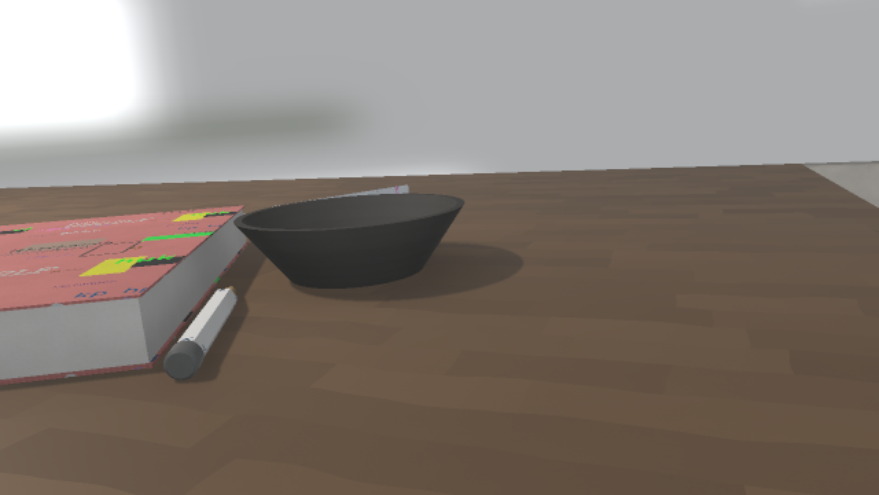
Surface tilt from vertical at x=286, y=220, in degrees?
36
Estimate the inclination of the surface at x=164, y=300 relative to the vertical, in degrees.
0
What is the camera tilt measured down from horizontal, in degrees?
12
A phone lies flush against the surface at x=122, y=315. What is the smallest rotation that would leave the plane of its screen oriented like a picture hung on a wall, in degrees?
0
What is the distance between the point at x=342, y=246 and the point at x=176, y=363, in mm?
93
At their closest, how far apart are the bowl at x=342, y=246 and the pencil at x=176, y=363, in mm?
21
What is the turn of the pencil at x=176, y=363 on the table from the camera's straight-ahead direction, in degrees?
7
